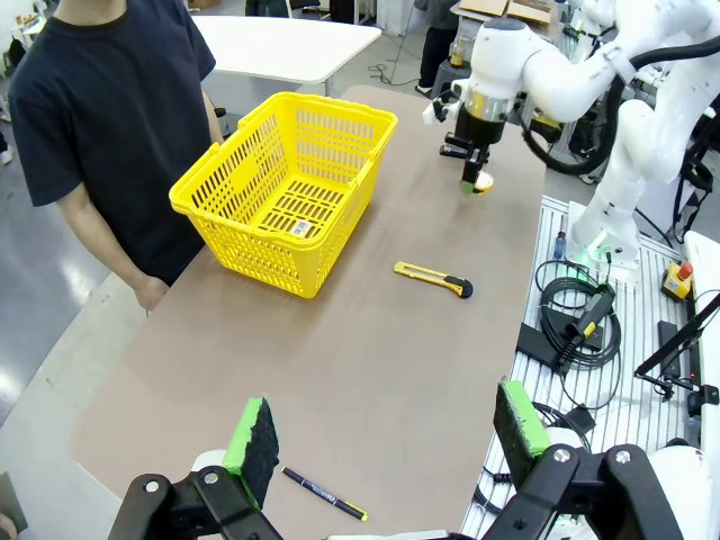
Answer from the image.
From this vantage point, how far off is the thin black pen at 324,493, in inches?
19.2 in.
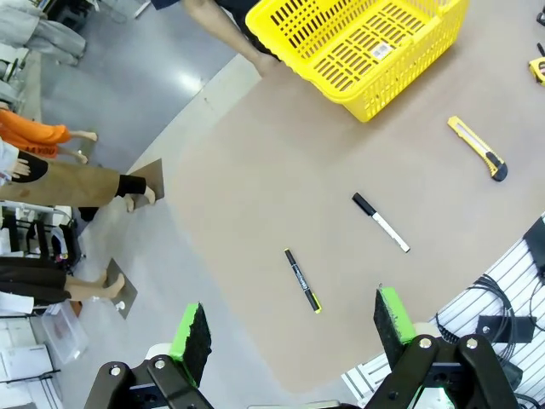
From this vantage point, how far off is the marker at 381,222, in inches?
20.0 in.
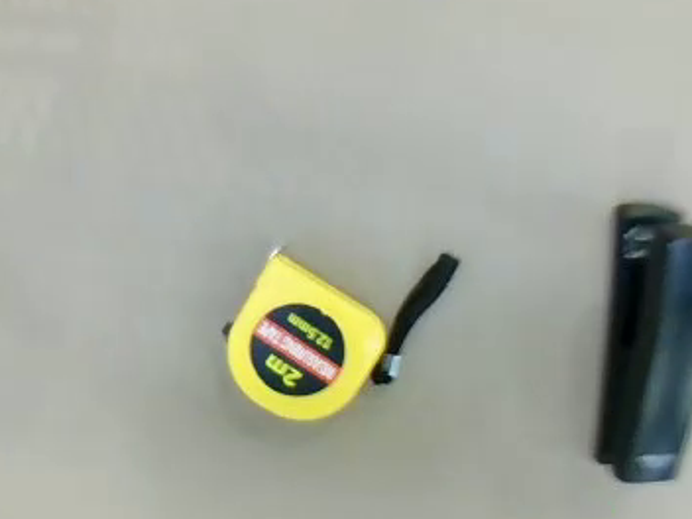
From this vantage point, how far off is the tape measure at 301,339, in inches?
11.3 in.
